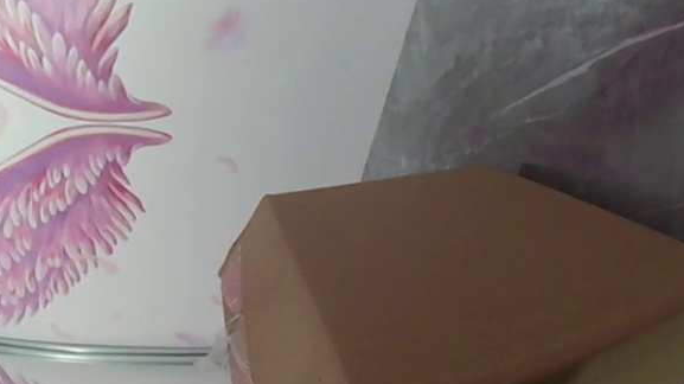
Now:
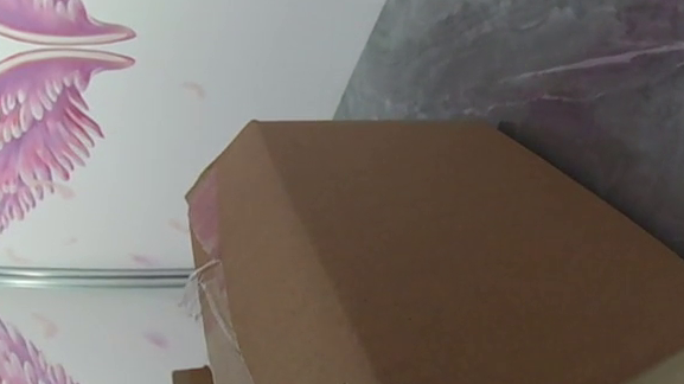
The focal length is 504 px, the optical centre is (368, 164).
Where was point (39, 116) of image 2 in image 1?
[83, 190]
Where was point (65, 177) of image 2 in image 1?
[109, 251]
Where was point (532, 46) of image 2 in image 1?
[512, 80]
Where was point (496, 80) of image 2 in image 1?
[487, 117]
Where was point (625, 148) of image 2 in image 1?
[594, 146]
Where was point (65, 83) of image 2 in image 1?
[108, 158]
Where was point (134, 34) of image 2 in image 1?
[170, 112]
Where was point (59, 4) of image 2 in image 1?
[101, 82]
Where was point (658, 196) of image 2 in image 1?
[626, 179]
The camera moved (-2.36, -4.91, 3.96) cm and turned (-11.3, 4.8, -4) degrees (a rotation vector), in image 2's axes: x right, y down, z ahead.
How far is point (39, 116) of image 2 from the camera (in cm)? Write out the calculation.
Same point in image 1: (83, 190)
Lens distortion: too large to triangulate
Estimated depth ≈ 53.8 cm
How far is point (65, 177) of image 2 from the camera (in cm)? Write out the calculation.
Same point in image 1: (109, 251)
Lens distortion: too large to triangulate
Estimated depth ≈ 64.6 cm
